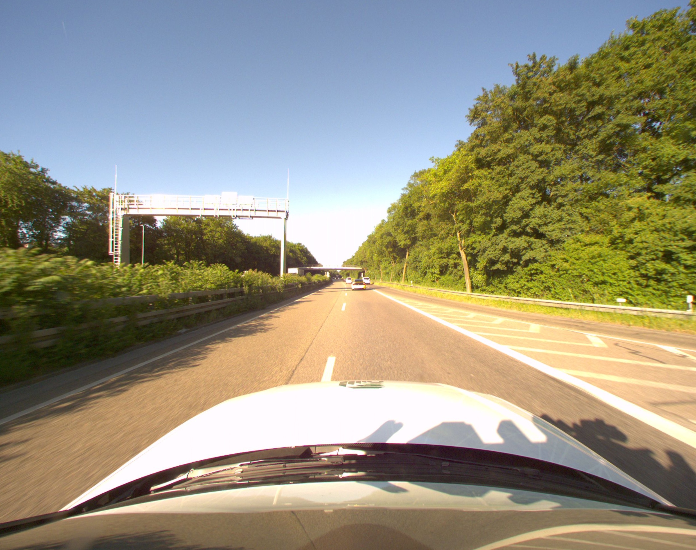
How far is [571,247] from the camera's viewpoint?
1448cm

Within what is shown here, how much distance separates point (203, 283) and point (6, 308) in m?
6.04

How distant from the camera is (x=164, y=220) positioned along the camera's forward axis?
2358 inches

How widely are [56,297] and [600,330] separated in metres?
13.9

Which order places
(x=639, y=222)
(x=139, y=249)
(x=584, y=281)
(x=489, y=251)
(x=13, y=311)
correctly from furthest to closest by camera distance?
(x=139, y=249) → (x=489, y=251) → (x=584, y=281) → (x=639, y=222) → (x=13, y=311)

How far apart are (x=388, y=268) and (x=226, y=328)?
5446 cm

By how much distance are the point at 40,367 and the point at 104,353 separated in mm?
1048

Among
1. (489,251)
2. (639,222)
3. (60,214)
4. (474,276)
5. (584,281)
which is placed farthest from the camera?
(60,214)

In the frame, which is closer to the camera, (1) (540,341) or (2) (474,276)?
(1) (540,341)

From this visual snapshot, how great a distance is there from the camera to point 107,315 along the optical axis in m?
5.82

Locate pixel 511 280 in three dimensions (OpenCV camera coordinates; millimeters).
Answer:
(11547, 398, 18737)

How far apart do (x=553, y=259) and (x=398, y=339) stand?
14049 mm

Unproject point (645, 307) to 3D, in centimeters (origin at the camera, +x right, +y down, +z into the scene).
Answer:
(1108, 120, 971)

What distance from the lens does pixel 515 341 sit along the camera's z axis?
20.1ft

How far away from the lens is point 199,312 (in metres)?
9.70

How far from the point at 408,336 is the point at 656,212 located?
14.5 metres

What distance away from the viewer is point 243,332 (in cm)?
810

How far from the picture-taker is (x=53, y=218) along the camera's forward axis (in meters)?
40.7

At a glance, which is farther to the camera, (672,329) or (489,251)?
(489,251)

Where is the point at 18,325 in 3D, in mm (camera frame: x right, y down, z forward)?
(-4997, 758, 4333)

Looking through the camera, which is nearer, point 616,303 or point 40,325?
point 40,325

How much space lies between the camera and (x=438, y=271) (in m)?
30.0

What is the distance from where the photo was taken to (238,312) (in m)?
12.4
